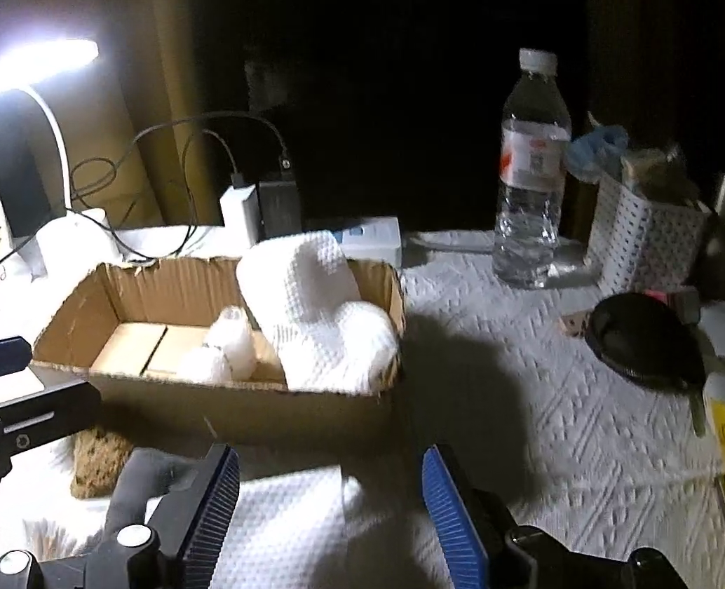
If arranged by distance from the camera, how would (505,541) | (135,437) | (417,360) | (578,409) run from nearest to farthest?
(505,541) < (135,437) < (578,409) < (417,360)

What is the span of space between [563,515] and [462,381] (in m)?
0.125

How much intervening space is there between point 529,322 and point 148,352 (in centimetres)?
33.3

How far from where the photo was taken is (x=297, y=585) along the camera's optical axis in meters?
0.155

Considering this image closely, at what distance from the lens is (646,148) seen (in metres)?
0.331

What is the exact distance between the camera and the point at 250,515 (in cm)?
18.4

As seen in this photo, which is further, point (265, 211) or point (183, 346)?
point (265, 211)

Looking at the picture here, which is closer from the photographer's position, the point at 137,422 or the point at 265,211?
the point at 137,422

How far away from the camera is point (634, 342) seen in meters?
0.283

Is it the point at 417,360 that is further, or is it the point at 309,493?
the point at 417,360

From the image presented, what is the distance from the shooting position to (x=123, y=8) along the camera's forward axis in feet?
1.395

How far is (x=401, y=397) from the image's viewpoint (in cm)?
29.7

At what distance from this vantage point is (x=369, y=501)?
231 mm

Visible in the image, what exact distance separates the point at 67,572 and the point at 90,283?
32.6 cm

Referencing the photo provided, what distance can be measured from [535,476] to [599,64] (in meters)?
0.808

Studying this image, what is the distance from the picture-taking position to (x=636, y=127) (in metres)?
0.747

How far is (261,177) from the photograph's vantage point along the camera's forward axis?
41.0cm

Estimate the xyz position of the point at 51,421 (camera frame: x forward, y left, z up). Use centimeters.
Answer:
(11.3, 10.4, -4.0)

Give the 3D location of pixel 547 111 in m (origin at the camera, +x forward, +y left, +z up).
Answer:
(0.318, -0.156, 0.157)

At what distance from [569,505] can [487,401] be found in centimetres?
9.7

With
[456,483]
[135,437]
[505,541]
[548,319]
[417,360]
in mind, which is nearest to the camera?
[505,541]

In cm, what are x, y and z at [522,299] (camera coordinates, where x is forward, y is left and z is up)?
(39.2, -15.2, -0.2)

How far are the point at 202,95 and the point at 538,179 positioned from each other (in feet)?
1.597
